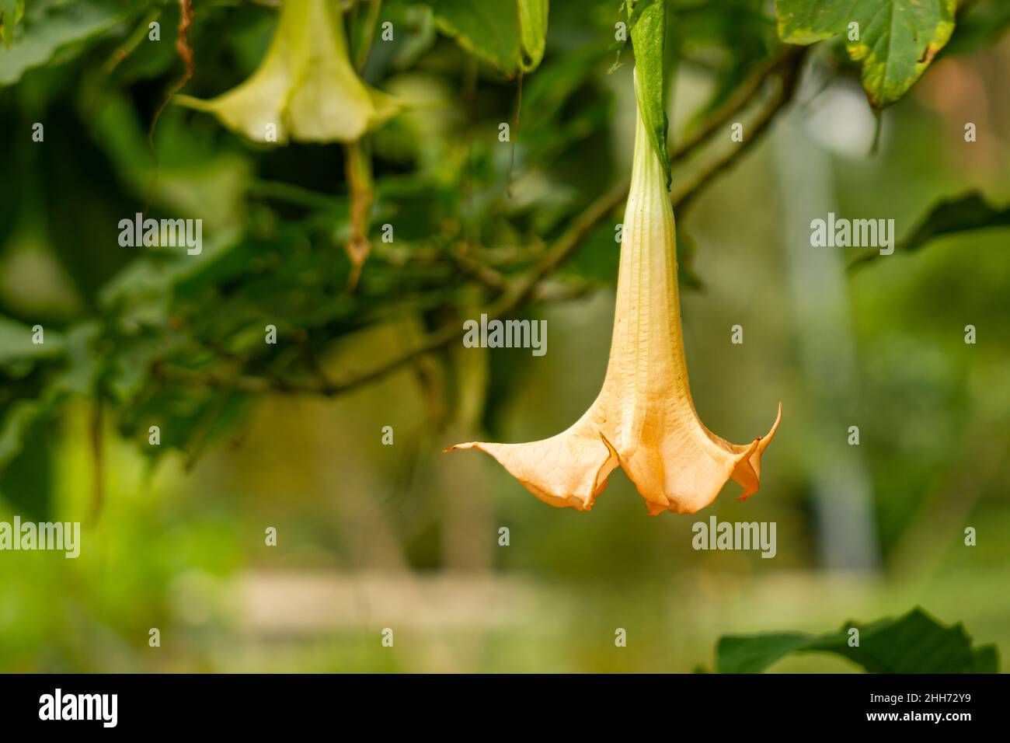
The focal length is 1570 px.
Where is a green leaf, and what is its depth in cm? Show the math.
Location: (872, 648)
Endpoints: (716, 650), (995, 648)
Apparent size = sqrt((995 - 716)^2 + (650 - 648)^2) = 279 px
Real size: about 15.5 cm
Depth = focal length * real size / apparent size = 1570 * 15.5 / 279 = 87.2 cm
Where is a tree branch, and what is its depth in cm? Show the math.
Location: (555, 254)
Endpoints: (157, 375), (798, 77)
Apparent size = sqrt((798 - 157)^2 + (375 - 77)^2) = 707 px
Real size: about 46.3 cm
Depth = focal length * real size / apparent size = 1570 * 46.3 / 707 = 102.8 cm
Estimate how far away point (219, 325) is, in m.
1.03
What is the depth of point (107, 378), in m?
0.97
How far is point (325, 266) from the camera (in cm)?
102.3
